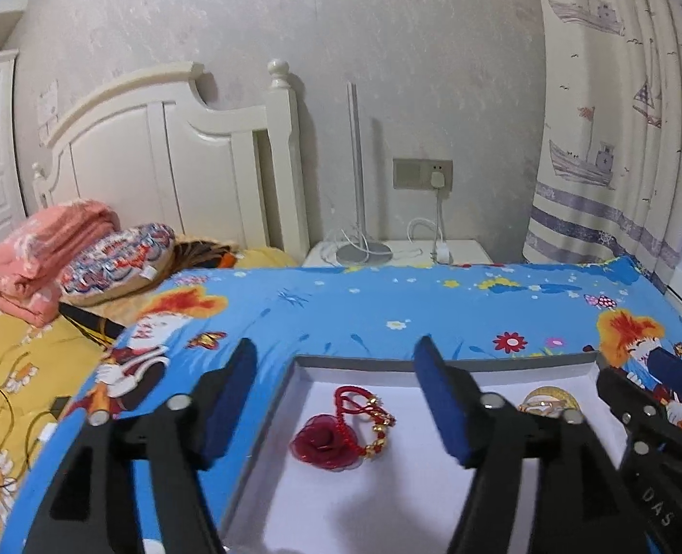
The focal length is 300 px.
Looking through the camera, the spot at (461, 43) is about 58.8 centimetres away.
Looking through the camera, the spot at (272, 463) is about 17.5 centimetres away.
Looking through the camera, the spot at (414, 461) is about 17.7 centimetres away.
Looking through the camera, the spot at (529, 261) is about 60.1 centimetres away.
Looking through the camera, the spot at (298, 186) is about 81.7 centimetres away.
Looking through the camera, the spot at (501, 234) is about 85.0 centimetres away.
